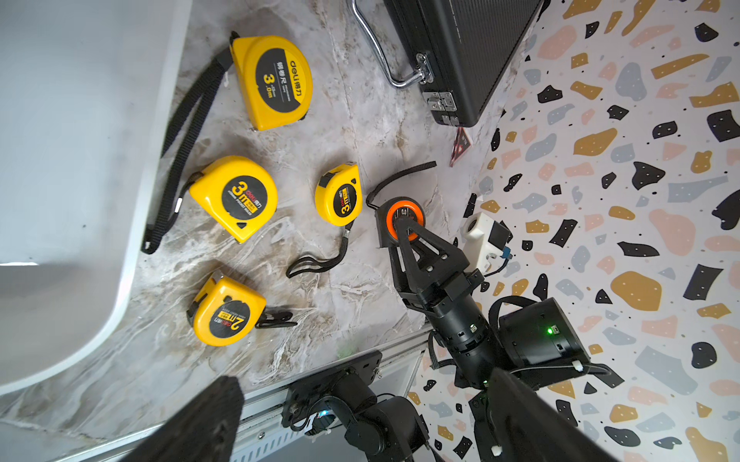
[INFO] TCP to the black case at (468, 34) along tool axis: 26.2 centimeters
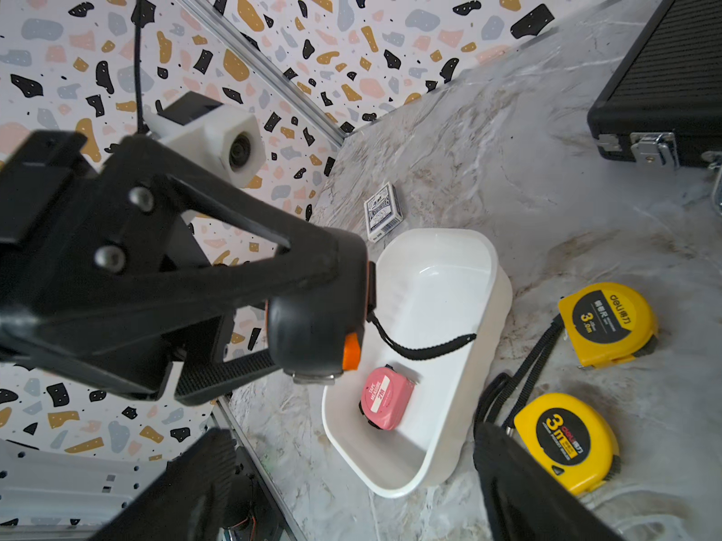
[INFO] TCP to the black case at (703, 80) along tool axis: 18.4 centimeters
